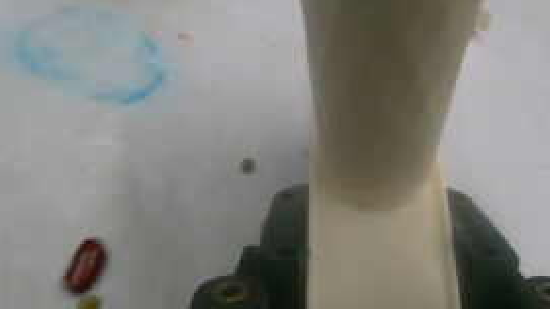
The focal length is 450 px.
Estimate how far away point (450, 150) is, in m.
0.222
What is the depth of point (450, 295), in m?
0.080
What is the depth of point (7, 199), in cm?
12.7
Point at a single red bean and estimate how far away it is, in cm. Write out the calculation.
Location: (86, 265)
Opposite edges: (73, 292), (98, 242)
Size in pixels = sqrt((98 - 73)^2 + (292 - 242)^2) = 56 px
True size: about 1.5 cm
Distance = focal length * true size / size in pixels = 450 * 1.5 / 56 = 12.1 cm
